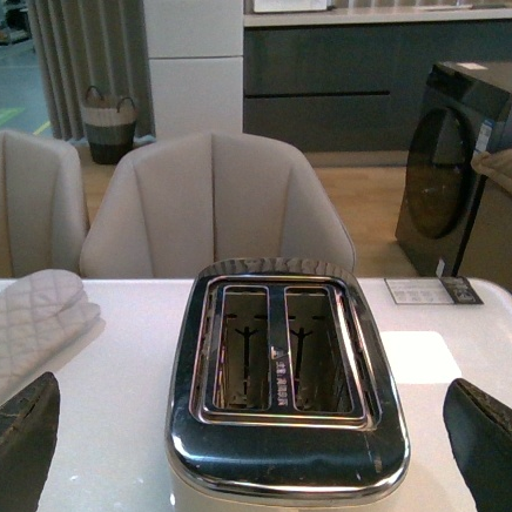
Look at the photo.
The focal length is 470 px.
How far above or below the gripper's pointing line is the toaster at (285, 411) in the wrist camera image?
a) down: 5.9 in
b) up: 5.9 in
a
How far do I need to slide sideways to line up with the toaster at (285, 411)?
a) right: 1.5 in
b) left: 1.5 in
a
What forward advance puts the fingertips level with the toaster at (285, 411)?
a) 8.8 in
b) 5.7 in
b
